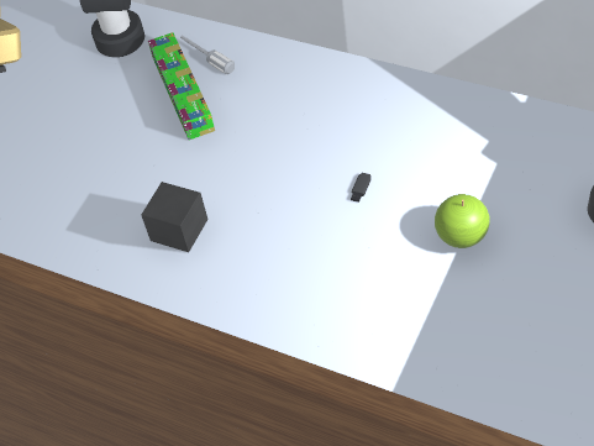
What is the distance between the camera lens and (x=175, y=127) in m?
1.547

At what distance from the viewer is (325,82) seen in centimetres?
157.1

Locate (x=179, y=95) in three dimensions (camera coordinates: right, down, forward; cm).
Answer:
(-17.0, -18.4, 153.4)

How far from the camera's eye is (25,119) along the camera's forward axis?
62.62 inches

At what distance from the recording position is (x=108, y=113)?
1.580 metres

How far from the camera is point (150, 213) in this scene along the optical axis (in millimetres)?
1376

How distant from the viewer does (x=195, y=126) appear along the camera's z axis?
151.3 cm

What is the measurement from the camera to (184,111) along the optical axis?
4.964 ft

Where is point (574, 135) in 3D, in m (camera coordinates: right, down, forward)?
(0.378, -0.119, 1.460)

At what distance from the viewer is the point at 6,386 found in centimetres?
100.4

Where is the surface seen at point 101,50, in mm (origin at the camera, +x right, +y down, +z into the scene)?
(-304, -269, 1645)

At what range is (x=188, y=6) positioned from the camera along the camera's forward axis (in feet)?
6.927
